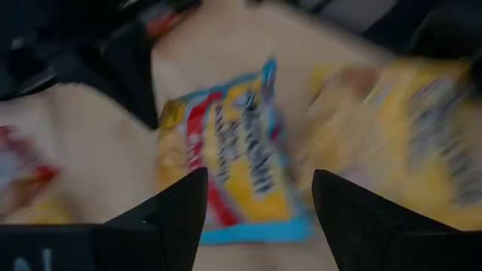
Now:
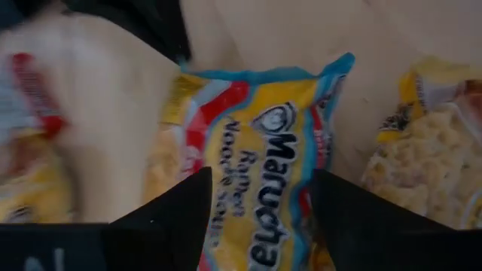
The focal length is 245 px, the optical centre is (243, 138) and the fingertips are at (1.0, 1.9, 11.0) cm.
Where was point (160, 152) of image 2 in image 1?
[169, 147]
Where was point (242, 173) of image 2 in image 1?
[233, 132]
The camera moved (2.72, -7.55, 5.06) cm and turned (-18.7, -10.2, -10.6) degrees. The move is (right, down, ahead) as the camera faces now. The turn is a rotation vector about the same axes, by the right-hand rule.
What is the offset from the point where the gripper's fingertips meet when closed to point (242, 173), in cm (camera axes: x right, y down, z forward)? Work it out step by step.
Same point in image 1: (233, 132)
Lens distortion: small
With the camera's turn undone = (233, 132) rotated by (18.7, 10.2, 10.6) degrees = (287, 50)
Parallax in y = 50 − 173 = -123 px
Pixels from centre = 50 − 138 = -88 px
Depth = (focal length × move down − pixels from centre × move ahead) ÷ parallax = (245 × (-7.55) − (-88) × 5.06) ÷ (-123) = (-1849.75 − (-445.28)) ÷ (-123) = -1404.47 ÷ (-123) = 11.4 cm
Right of the camera = (x − centre x) × depth ÷ focal length = (242 − 243) × 11.4 ÷ 245 = 0.0 cm
Down from the camera = (y − centre y) × depth ÷ focal length = (173 − 138) × 11.4 ÷ 245 = 1.6 cm
Offset = (right, down, depth) − fingertips = (0.0, 1.6, 11.4) − (1.0, 1.9, 11.0) = (-1.0, -0.3, 0.4) cm
Would closing now pinch that exact spot? maybe
